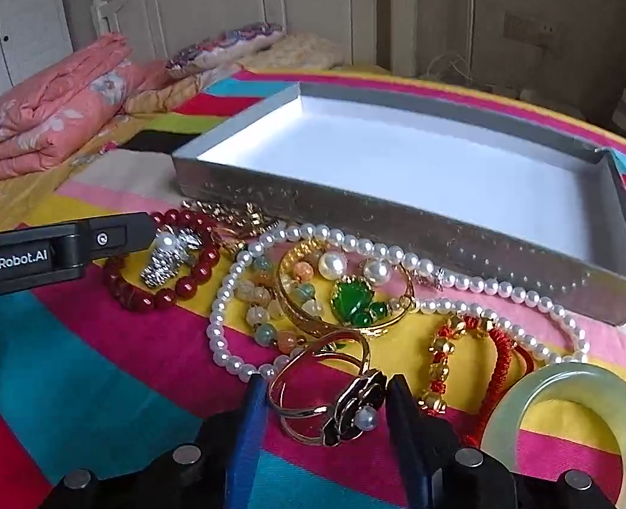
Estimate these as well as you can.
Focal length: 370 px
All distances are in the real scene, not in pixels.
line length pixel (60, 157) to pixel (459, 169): 39.9 in
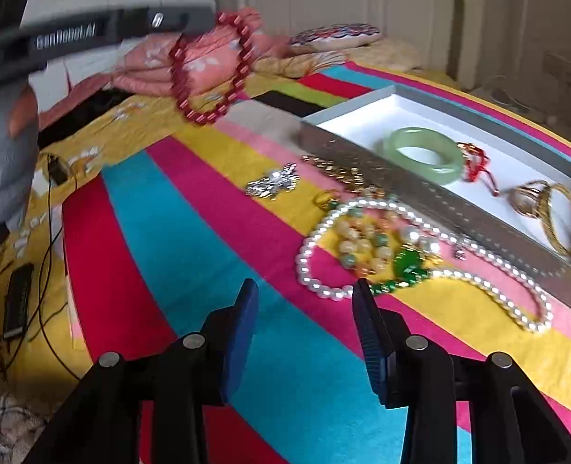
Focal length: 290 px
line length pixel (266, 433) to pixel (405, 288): 4.6 in
